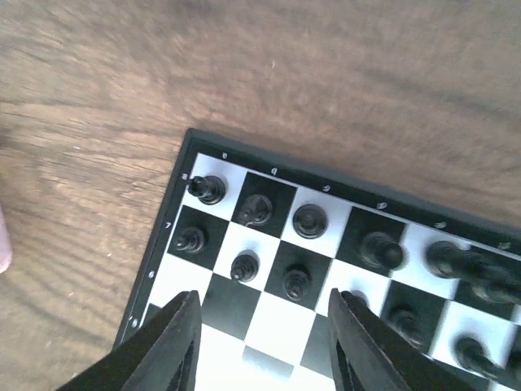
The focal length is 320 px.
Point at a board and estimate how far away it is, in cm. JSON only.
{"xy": [264, 338], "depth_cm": 18.0}
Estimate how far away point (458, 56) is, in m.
0.19
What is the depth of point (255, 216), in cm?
16.9
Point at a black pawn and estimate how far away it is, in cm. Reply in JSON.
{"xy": [245, 266], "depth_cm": 17.7}
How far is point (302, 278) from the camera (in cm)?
17.9
